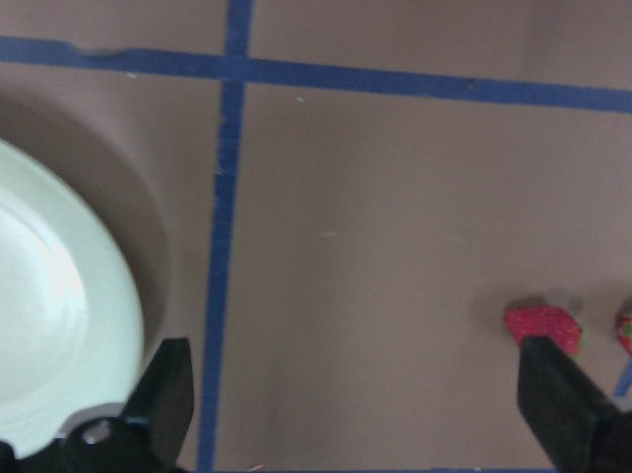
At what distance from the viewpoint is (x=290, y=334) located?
0.281 m

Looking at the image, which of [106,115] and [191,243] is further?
[191,243]

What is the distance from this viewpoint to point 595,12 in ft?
0.726

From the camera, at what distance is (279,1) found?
0.209 m

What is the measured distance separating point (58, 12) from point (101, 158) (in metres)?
0.059

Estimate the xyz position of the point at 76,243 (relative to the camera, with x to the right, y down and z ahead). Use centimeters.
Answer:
(-10.2, 0.3, 23.0)

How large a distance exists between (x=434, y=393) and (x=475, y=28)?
0.195 m

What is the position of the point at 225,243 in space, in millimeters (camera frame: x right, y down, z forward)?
(-42, 3, 253)

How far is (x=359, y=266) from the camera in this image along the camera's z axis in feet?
0.874

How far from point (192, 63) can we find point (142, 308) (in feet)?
0.395

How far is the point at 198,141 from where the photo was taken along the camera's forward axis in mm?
230

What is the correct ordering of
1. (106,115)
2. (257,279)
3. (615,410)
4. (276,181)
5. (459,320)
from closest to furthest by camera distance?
1. (615,410)
2. (106,115)
3. (276,181)
4. (257,279)
5. (459,320)

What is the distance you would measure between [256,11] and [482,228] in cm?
14.4

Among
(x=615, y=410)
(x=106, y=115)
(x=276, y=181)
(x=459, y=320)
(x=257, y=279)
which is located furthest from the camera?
(x=459, y=320)

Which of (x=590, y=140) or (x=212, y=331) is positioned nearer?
(x=590, y=140)

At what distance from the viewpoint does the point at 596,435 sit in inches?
4.20

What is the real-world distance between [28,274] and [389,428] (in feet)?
0.686

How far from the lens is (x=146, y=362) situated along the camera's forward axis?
0.277 m

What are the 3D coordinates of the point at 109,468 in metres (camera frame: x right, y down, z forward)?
(-0.034, 0.038, 0.091)

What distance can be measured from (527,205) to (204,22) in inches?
6.61

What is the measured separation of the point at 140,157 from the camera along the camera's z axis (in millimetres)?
231

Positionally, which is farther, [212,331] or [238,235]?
[212,331]

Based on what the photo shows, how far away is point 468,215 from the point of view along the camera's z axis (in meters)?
0.259
